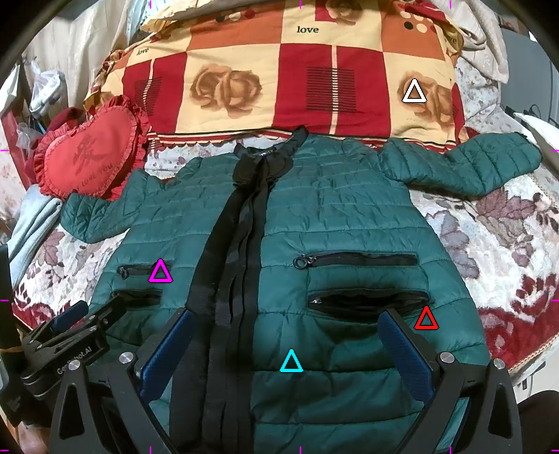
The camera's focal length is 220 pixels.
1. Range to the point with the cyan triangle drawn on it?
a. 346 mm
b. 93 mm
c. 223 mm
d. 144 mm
d
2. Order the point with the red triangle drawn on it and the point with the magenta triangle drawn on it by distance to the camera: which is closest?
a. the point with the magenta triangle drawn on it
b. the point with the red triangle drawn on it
b
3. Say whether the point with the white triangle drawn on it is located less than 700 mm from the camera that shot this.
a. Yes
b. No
a
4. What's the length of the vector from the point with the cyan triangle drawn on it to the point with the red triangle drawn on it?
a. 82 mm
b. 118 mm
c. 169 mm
b
